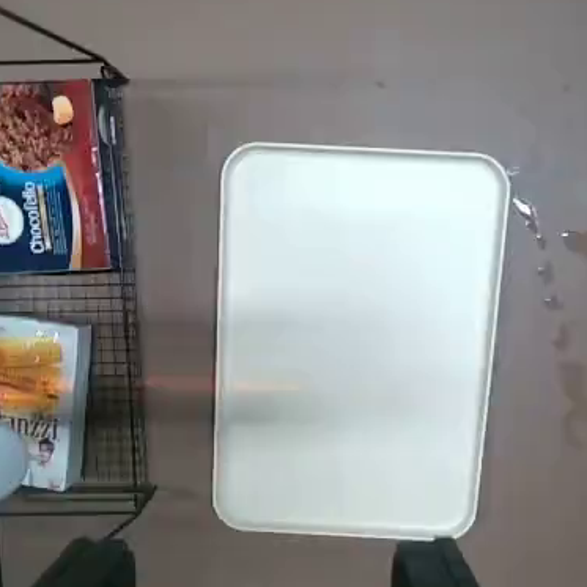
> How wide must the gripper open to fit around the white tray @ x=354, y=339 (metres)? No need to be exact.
0.27 metres
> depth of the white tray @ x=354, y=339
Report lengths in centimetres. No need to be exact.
59 centimetres
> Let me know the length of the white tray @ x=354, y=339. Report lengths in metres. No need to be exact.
0.38 metres
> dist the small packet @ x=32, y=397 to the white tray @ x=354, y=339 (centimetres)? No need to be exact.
31 centimetres
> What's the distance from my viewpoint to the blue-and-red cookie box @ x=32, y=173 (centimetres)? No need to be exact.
51 centimetres
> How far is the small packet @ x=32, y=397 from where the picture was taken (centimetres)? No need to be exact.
56 centimetres
